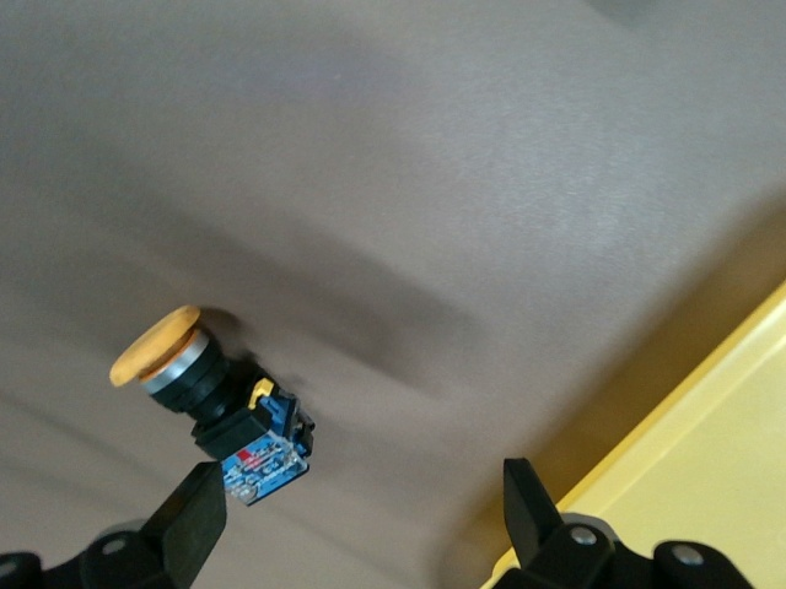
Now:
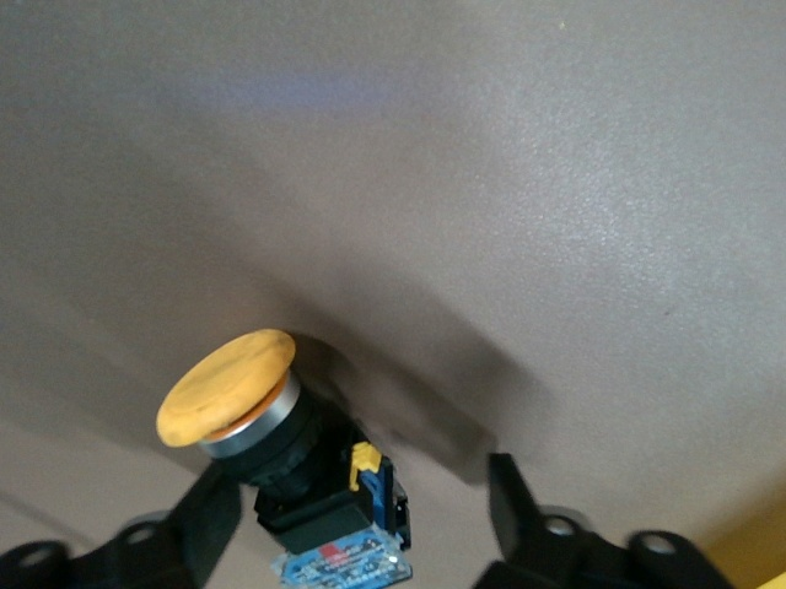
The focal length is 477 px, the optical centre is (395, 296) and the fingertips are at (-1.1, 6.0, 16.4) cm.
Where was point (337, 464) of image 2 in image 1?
[243, 394]
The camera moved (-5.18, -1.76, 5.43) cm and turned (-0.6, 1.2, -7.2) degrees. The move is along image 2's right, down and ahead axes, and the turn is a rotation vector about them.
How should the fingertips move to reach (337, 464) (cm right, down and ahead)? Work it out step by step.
In image 1: (243, 394)
Lens distortion: small
Corrected for the turn = (243, 394) rotated by (0.6, -1.2, 7.2) degrees = (221, 369)
Disparity in x = 221 - 337 = -116 px
Pixels from centre = 221 - 395 = -174 px
Depth = (focal length · move right - pixels from centre · move ahead) / disparity = (477 · (-5.18) - (-174) · 5.43) / (-116) = (-2470.86 - (-944.82)) / (-116) = -1526.04 / (-116) = 13.2 cm
Right of the camera = (x - centre x) · depth / focal length = (337 - 395) · 13.2 / 477 = -1.6 cm
Down from the camera = (y - centre y) · depth / focal length = (464 - 296) · 13.2 / 477 = 4.6 cm
Offset = (right, down, depth) - fingertips = (-1.6, 4.6, 13.2) - (-1.1, 6.0, 16.4) = (-0.5, -1.4, -3.2) cm
If I closed now, would that point be between the fingertips? maybe
